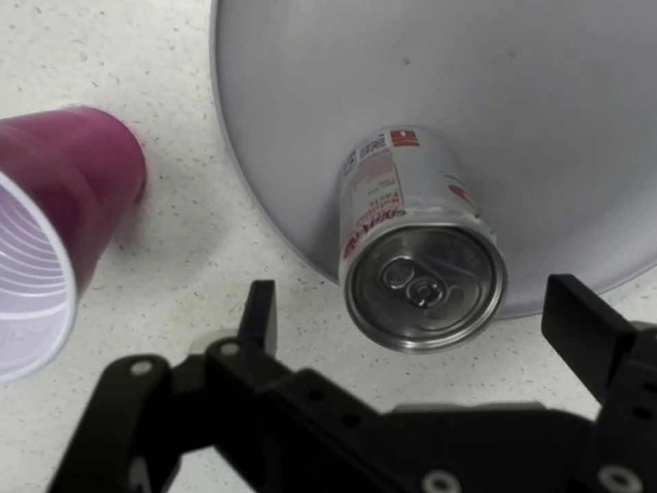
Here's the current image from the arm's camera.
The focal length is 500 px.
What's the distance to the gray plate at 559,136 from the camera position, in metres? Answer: 0.248
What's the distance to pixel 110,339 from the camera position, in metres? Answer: 0.314
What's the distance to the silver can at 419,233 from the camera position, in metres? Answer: 0.158
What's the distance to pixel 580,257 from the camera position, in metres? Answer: 0.276
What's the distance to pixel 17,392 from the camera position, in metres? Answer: 0.336
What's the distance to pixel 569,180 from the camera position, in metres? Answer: 0.258
